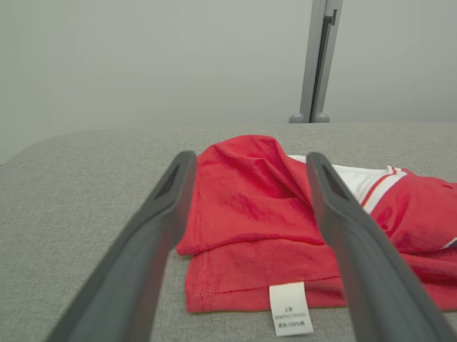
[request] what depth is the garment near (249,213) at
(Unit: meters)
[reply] approximately 0.25 meters
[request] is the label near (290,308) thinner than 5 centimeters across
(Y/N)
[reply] Y
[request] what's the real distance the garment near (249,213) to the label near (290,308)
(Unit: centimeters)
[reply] approximately 8 centimeters
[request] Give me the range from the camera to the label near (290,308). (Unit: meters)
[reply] approximately 0.19 meters
